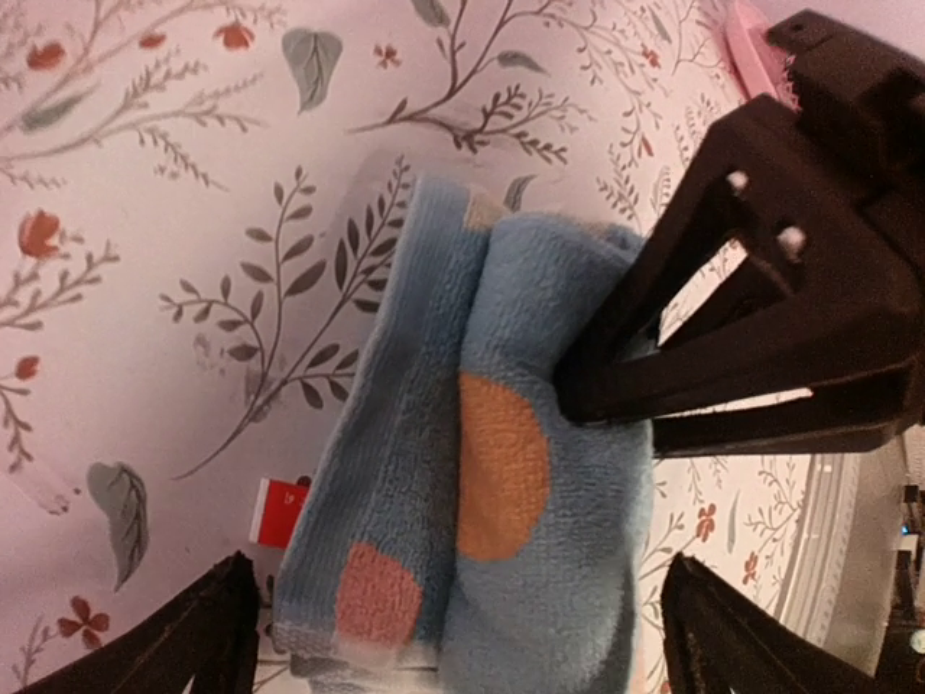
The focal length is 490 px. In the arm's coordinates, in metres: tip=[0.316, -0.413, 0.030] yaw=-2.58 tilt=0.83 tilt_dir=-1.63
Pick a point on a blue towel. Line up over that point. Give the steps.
Blue towel: pixel (435, 434)
Spot straight below the gripper: (460, 589)
Error right in the image: about 0.000 m
Error up in the image: about 0.033 m
Image right, in the arm's axes = (cos(yaw), sin(yaw)) = (cos(-2.58), sin(-2.58)) = (-0.846, -0.533)
Image up, in the arm's axes = (-sin(yaw), cos(yaw)) = (0.533, -0.846)
Move = error right * image right + error up * image up = 0.000 * (-0.846, -0.533) + 0.033 * (0.533, -0.846) = (0.018, -0.028) m
Goal = tip + move = (0.316, -0.413) + (0.018, -0.028) = (0.334, -0.441) m
Length of the move = sqrt(0.018^2 + (-0.028)^2) = 0.033 m
Already lined up (within 0.02 m)? 0.033 >= 0.02, so no
